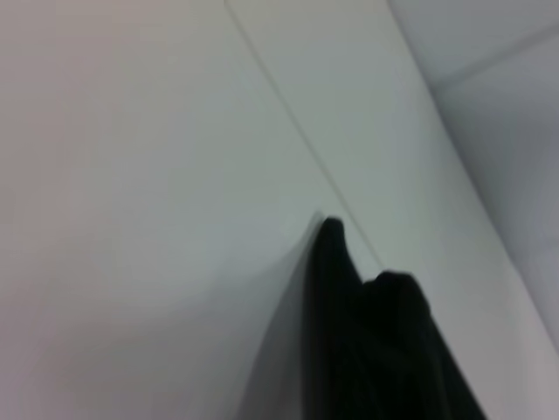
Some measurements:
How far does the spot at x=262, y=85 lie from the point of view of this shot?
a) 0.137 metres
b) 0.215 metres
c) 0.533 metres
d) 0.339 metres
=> d) 0.339 metres
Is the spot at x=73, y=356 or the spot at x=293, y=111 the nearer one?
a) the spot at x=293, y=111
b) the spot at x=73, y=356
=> b) the spot at x=73, y=356
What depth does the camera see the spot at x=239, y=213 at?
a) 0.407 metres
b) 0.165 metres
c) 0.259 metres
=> c) 0.259 metres
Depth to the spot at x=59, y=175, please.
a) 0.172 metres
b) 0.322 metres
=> a) 0.172 metres
